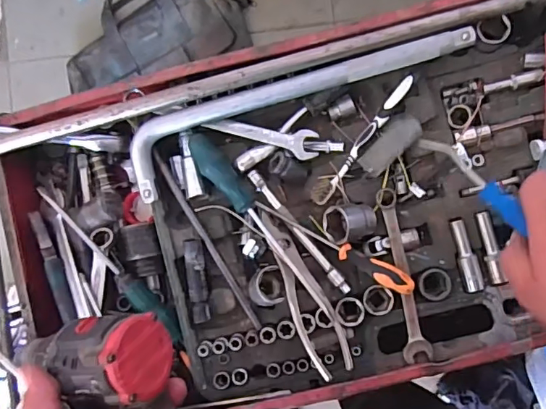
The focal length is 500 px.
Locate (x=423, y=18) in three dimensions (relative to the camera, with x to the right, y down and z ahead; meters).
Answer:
(0.156, -0.191, 0.511)

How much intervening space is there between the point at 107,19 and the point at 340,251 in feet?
3.77

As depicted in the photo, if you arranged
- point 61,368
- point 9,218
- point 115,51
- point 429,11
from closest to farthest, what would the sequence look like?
point 61,368, point 429,11, point 9,218, point 115,51

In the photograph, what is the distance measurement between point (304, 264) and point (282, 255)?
0.098ft

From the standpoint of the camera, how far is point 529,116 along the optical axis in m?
0.53

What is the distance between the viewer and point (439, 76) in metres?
0.56

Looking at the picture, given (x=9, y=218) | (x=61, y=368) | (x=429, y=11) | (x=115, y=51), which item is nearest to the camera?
(x=61, y=368)

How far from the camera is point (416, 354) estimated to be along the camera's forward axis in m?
0.51

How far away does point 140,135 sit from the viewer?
55.1cm

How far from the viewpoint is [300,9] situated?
4.430 feet

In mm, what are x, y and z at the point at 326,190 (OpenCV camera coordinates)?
(59, -15, 542)

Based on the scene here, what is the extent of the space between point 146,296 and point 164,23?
1.01 m

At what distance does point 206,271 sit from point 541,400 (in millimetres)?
953

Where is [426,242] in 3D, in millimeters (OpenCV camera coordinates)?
(167, 41, 534)

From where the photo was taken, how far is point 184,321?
55.9 cm

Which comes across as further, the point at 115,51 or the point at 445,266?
the point at 115,51

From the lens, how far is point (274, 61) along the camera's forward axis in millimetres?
529

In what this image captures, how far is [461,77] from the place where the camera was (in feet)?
1.83

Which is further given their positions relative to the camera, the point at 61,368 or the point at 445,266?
the point at 445,266

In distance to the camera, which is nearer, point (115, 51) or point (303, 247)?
point (303, 247)

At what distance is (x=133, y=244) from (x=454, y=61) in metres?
0.41

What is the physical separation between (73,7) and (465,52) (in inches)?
47.42

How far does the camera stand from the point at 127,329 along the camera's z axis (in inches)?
13.75
